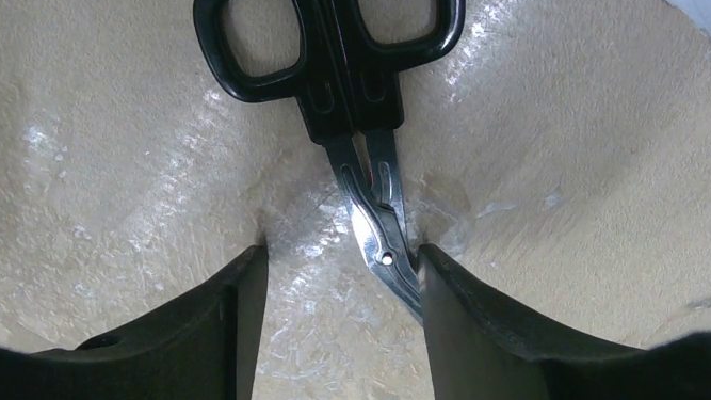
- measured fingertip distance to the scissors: 2 inches
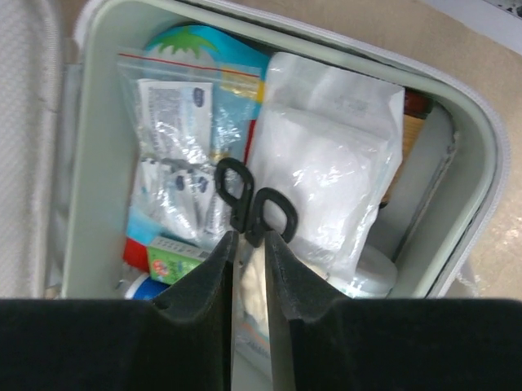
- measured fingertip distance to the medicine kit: 6 inches
